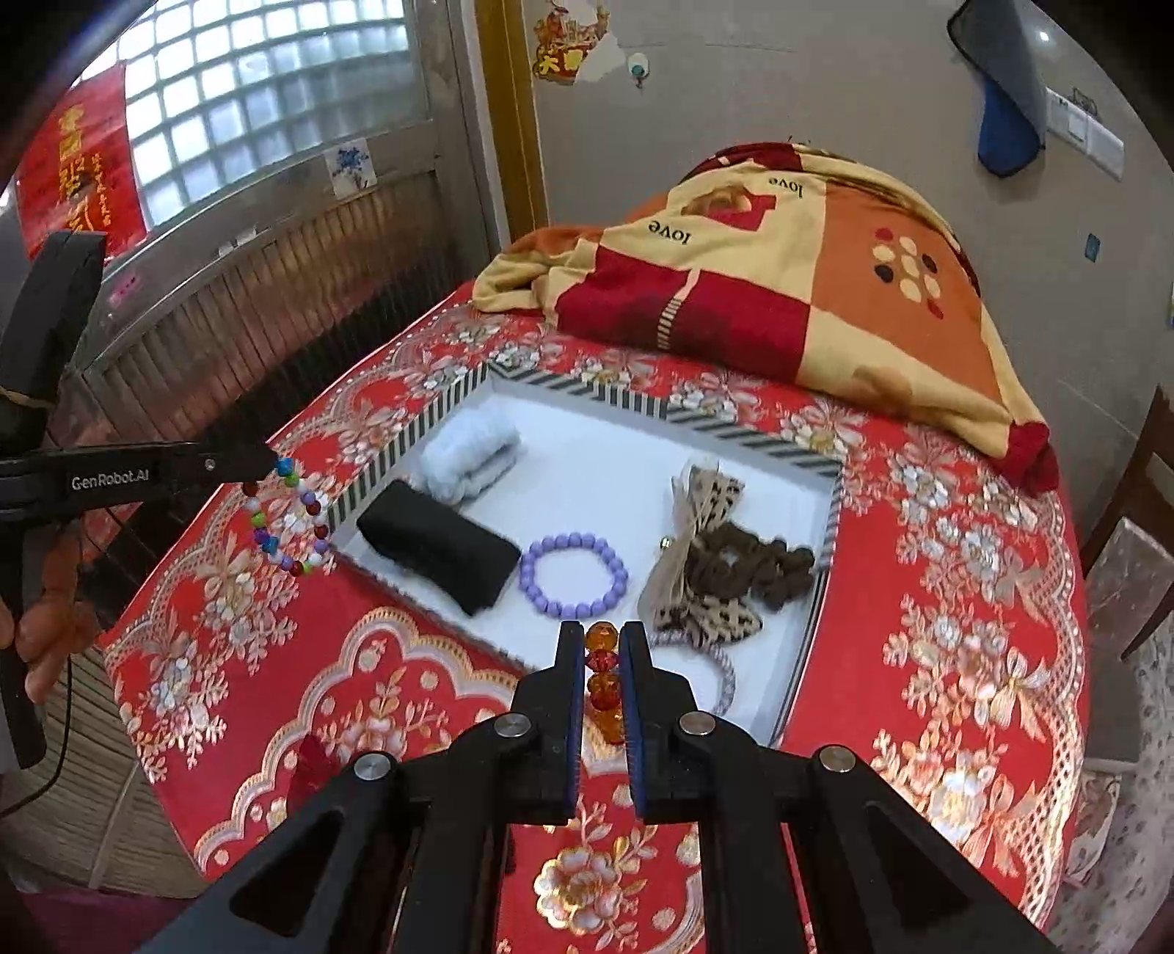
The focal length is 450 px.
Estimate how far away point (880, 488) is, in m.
0.326
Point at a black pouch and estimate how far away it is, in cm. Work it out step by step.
Position in the image: (405, 525)
Edge pixels: (418, 573), (459, 513)
Size in the image = sqrt((459 - 418)^2 + (573 - 513)^2) = 73 px
Real size: about 4.8 cm
Depth = focal length * real size / size in the image = 450 * 4.8 / 73 = 29.6 cm
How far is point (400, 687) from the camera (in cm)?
25.3
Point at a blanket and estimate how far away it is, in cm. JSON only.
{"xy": [800, 266], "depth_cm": 41.8}
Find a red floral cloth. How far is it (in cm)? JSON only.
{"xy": [947, 657], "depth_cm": 23.0}
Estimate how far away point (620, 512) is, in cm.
32.5
